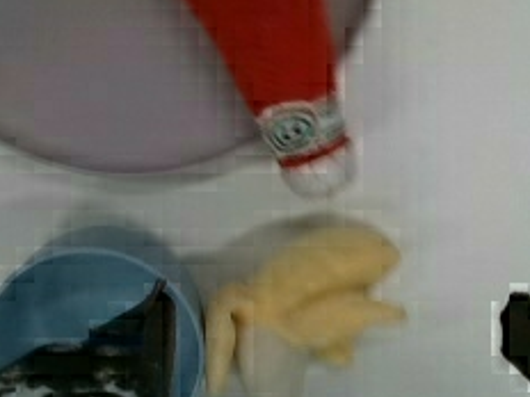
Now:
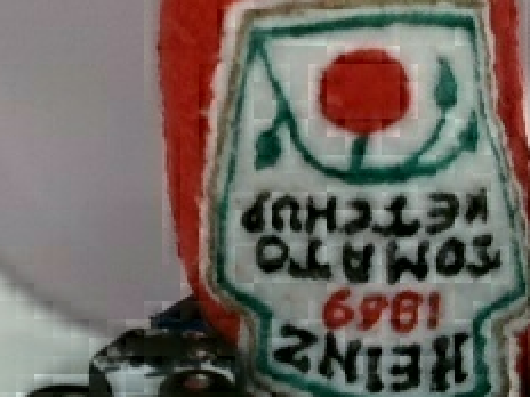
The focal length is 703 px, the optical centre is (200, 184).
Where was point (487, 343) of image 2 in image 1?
moved
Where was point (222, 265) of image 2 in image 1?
moved
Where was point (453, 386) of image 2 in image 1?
moved
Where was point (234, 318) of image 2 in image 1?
moved
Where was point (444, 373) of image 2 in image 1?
moved
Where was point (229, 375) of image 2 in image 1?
on the gripper
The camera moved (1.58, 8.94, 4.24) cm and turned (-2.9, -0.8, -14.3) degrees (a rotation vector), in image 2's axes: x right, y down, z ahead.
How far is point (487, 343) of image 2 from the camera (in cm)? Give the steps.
Same point in image 1: it moved, so can't triangulate
Depth ≈ 12.5 cm
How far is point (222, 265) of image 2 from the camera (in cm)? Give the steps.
Same point in image 1: it moved, so can't triangulate
Depth ≈ 12.9 cm
